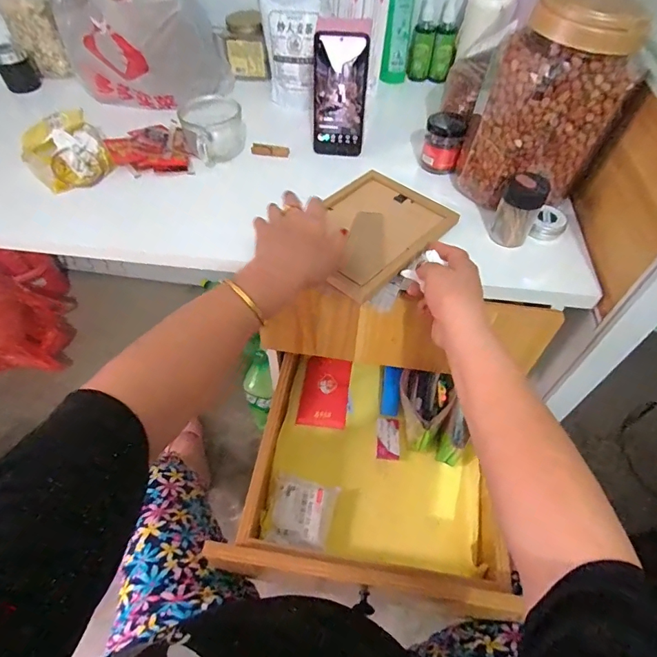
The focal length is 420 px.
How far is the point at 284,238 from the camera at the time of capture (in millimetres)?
434

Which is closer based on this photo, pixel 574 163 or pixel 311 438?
pixel 574 163

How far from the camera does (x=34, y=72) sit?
2.682 feet

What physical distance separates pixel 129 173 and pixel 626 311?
693mm

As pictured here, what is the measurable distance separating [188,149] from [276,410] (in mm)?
437

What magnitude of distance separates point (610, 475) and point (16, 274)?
185.0 centimetres

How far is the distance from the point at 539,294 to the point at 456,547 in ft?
1.26

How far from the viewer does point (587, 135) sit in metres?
0.50

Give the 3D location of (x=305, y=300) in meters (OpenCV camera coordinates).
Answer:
(-0.031, -0.036, 0.562)

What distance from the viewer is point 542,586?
0.911ft

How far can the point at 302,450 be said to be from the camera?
0.70 metres

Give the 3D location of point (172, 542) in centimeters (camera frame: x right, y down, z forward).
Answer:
(-21.7, 29.9, 58.6)

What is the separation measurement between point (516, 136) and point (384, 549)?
1.937ft

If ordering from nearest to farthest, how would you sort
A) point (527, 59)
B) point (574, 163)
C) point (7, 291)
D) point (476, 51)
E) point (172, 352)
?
point (172, 352) → point (527, 59) → point (574, 163) → point (476, 51) → point (7, 291)

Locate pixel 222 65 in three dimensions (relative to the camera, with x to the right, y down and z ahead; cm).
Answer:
(-20.9, -51.7, 83.4)

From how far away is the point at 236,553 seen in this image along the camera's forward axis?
0.50m

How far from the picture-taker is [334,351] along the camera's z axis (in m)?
0.65

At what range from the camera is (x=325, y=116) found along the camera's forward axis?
2.140 ft

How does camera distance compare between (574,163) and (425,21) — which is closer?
(574,163)

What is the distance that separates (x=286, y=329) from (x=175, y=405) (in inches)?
10.60

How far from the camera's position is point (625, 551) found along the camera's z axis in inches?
10.52

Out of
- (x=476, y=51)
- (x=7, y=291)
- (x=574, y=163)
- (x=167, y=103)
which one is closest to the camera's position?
(x=574, y=163)
